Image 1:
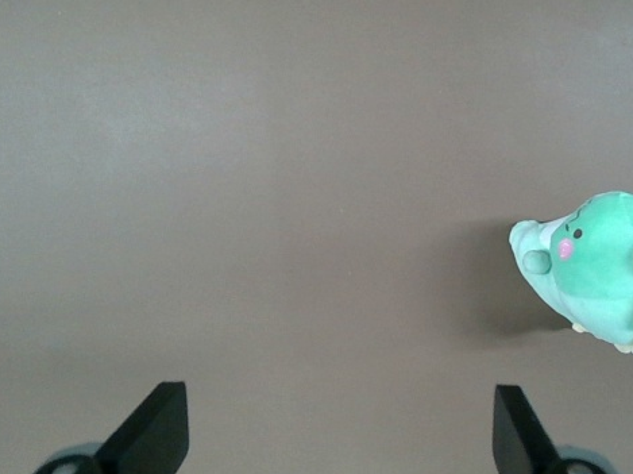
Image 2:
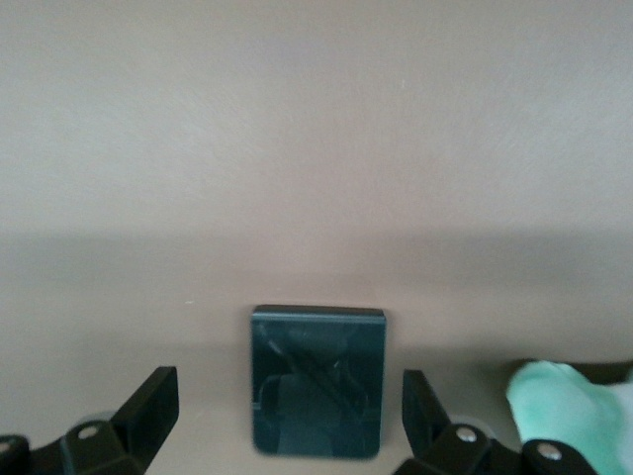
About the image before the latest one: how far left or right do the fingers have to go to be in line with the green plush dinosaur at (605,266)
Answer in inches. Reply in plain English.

7.3 inches to the right to line up with the green plush dinosaur at (605,266).

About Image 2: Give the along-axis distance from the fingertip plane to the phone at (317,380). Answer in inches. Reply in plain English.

That'd be 1.8 inches.

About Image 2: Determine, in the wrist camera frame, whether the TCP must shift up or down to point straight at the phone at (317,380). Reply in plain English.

The gripper should go down.

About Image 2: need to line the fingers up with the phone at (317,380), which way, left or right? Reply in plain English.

Right!

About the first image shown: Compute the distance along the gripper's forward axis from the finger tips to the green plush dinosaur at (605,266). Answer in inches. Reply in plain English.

9.2 inches.

